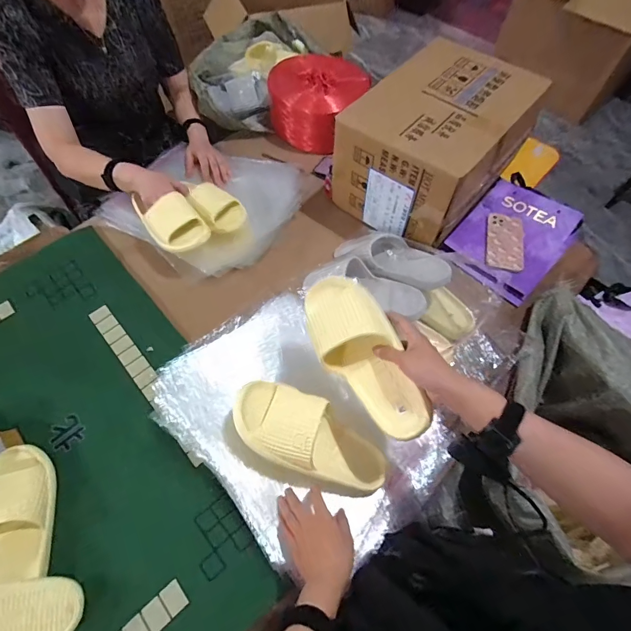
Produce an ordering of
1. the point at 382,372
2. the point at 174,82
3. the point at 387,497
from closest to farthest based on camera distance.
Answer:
1. the point at 382,372
2. the point at 387,497
3. the point at 174,82

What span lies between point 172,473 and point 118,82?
0.883 meters

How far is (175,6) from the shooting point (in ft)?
5.520

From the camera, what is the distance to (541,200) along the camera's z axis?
86.7 centimetres

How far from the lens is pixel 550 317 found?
0.733 metres

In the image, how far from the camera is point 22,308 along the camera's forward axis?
0.770 meters

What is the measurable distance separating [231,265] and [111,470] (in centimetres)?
44.1

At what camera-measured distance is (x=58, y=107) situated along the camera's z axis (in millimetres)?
821

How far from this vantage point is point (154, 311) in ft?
2.547

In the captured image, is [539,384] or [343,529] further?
[539,384]

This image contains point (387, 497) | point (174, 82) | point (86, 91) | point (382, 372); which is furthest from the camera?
point (174, 82)

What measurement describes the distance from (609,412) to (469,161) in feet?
1.662

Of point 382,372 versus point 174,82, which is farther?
point 174,82

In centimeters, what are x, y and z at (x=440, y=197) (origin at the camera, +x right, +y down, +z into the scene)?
(23.1, -21.9, 69.7)

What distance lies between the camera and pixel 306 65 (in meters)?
0.957

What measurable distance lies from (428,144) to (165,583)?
2.757 ft

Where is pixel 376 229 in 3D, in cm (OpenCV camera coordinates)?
(14.0, -19.9, 86.9)

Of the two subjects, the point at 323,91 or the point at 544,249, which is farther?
the point at 323,91

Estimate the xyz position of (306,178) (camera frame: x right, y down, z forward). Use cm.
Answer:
(-2.3, -33.5, 91.8)

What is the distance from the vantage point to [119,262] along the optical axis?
0.827 metres

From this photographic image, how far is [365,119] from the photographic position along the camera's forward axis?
0.698m

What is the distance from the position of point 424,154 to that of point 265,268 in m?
0.387

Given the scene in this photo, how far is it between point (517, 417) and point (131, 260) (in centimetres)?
78.6
